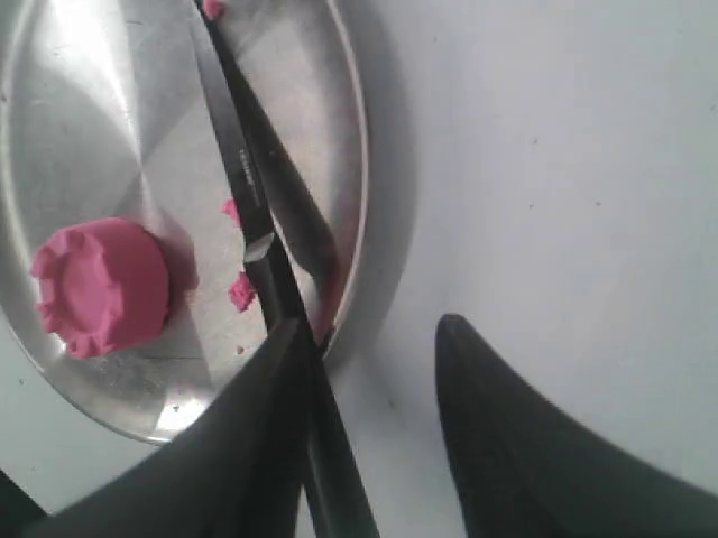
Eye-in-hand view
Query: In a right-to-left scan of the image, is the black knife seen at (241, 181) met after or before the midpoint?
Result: after
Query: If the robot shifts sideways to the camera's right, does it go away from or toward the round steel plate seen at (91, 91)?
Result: away from
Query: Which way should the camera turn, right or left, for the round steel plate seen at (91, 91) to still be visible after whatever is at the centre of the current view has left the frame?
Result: left
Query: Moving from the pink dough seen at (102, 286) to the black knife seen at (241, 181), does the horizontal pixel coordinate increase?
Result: yes
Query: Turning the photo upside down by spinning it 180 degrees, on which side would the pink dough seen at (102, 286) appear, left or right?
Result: right
